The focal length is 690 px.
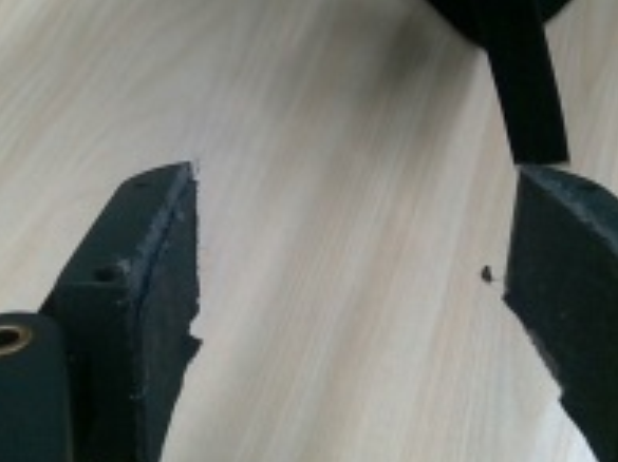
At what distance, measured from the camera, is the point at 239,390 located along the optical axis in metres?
0.235

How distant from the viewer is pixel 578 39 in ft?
1.077

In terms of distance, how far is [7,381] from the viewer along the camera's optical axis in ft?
0.205

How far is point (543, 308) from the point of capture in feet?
0.310

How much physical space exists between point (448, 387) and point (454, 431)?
0.048 feet

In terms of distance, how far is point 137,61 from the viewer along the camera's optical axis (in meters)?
0.308

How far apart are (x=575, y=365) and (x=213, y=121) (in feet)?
0.743

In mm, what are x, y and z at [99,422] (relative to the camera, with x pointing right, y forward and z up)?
(-23, 76, -21)

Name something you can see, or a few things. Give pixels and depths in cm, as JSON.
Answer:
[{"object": "thin black adjuster strap", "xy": [518, 55], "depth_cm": 19.1}]

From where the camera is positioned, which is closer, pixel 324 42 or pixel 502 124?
pixel 502 124

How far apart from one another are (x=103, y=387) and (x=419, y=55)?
0.894 feet

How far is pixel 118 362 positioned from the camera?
0.244ft

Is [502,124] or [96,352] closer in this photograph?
[96,352]

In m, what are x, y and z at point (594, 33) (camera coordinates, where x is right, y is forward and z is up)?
(0.139, 0.331, 0.097)

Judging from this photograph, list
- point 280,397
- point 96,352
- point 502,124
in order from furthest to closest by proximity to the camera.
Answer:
point 502,124 → point 280,397 → point 96,352

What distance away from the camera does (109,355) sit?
0.243ft

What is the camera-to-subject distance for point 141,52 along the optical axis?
1.022 feet

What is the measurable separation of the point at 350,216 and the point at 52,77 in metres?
0.149
